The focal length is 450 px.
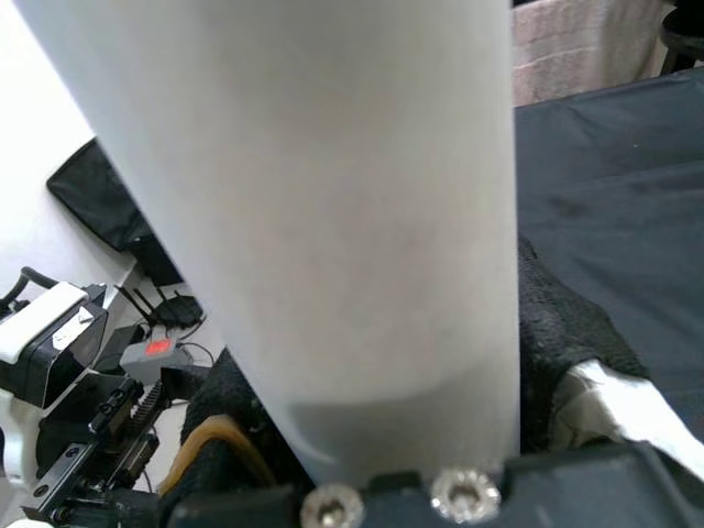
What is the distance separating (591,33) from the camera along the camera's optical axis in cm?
79.1

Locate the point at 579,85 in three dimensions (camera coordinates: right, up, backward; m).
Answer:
(0.422, 0.326, -0.832)

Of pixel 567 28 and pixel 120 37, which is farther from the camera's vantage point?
pixel 567 28

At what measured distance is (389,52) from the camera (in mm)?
41

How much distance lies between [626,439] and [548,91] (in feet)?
2.997

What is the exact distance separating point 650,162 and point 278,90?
0.494 meters

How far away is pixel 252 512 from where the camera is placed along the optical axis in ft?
0.184

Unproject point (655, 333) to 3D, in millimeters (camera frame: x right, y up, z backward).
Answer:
(184, -45, -271)

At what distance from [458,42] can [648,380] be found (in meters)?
0.051

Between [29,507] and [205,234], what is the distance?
0.221 m

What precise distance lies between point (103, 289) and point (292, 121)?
215mm

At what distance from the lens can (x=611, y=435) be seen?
0.062 m

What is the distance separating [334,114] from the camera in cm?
4.2

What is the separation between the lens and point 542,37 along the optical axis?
2.615 feet

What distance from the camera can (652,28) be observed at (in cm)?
76.3

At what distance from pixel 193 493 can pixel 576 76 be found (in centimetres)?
95.3

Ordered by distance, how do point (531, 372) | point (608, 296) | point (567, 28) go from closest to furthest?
point (531, 372)
point (608, 296)
point (567, 28)

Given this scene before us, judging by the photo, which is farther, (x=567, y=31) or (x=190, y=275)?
(x=567, y=31)

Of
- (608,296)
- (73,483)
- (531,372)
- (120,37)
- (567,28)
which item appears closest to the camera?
(120,37)

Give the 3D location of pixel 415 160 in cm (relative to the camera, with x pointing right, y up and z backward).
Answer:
(0.6, 1.0, -4.7)

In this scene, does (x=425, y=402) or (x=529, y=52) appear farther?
(x=529, y=52)

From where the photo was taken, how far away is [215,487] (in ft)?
0.213

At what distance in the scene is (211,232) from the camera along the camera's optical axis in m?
0.051
